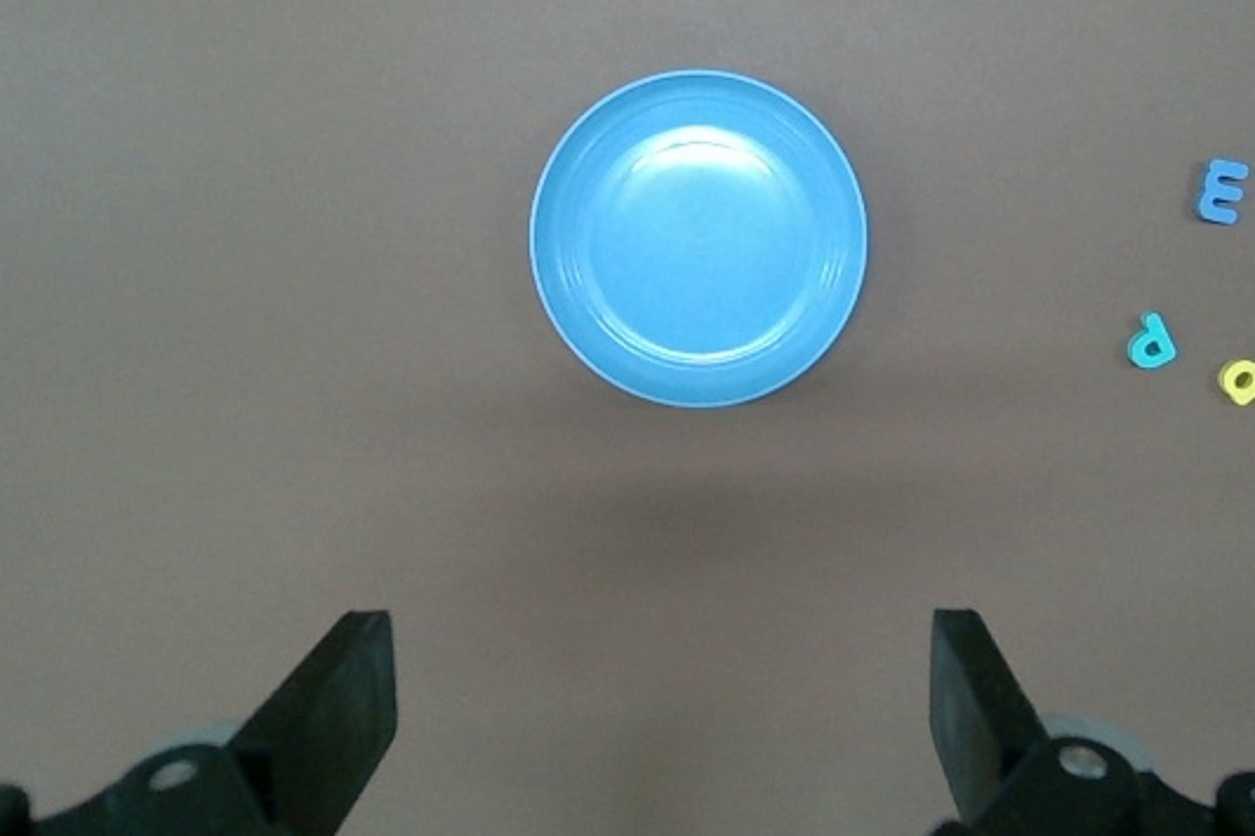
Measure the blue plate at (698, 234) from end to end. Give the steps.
Real size ≈ 19.6 cm
Endpoints: (698, 71), (698, 406)
Size in the image = 406 − 71 = 335 px
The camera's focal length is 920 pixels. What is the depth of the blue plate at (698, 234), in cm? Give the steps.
Distance from the camera = focal length × real size ÷ size in the image = 920 × 19.6 ÷ 335 = 53.8 cm
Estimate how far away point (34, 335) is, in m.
0.56
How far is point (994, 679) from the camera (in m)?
0.12
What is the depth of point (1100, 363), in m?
0.56
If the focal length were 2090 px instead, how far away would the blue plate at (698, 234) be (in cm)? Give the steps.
Distance from the camera = focal length × real size ÷ size in the image = 2090 × 19.6 ÷ 335 = 122.3 cm
